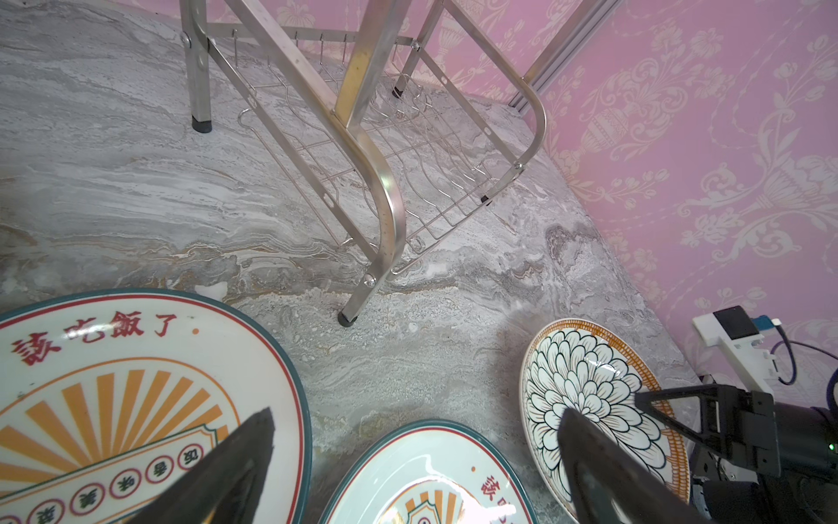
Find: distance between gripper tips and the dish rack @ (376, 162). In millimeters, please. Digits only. 123
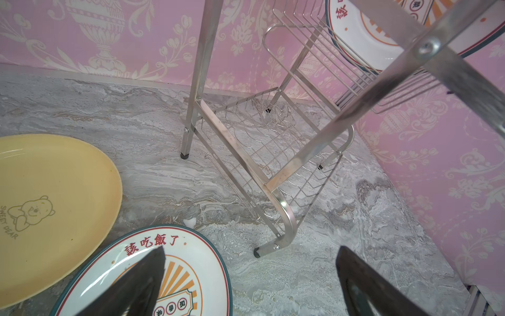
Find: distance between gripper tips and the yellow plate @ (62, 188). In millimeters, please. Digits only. 315
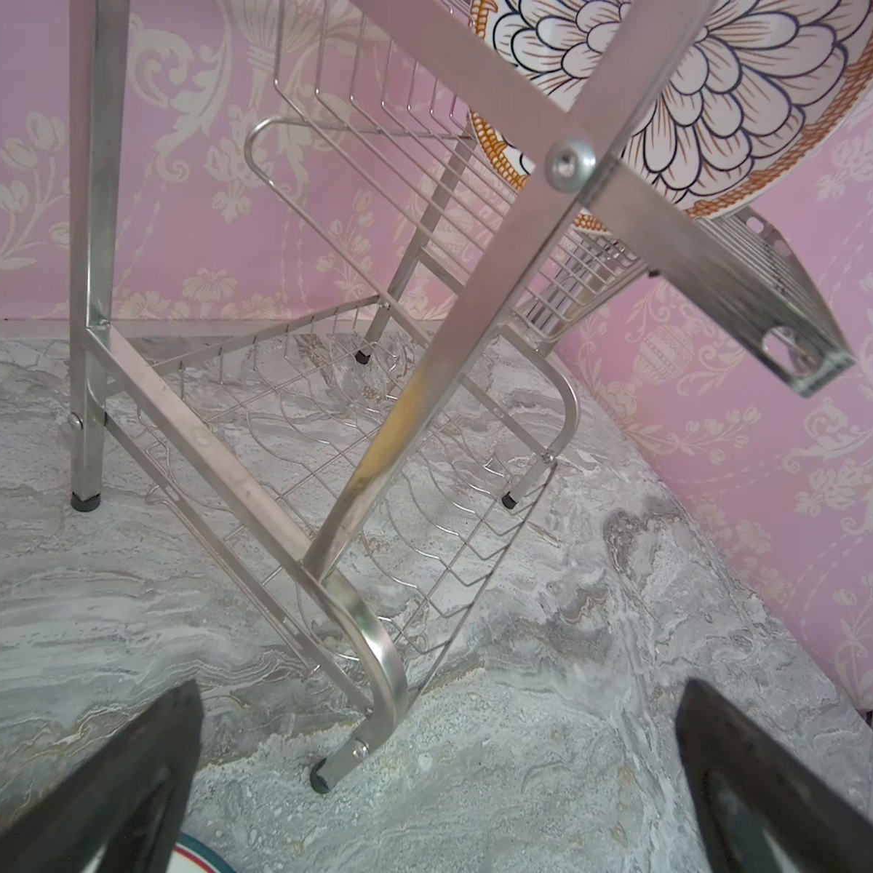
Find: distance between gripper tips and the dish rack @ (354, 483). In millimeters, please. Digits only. 99
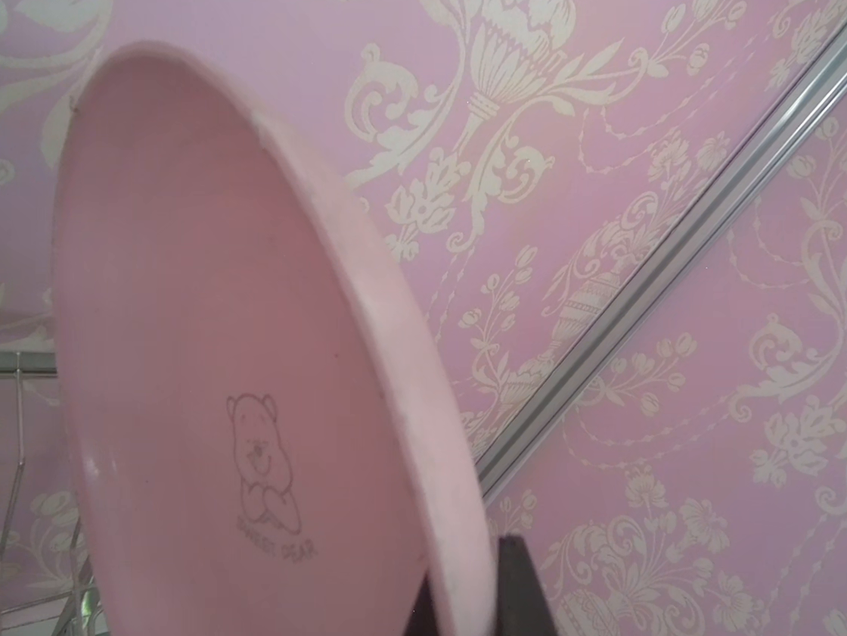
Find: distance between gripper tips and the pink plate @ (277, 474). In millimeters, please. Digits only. 68
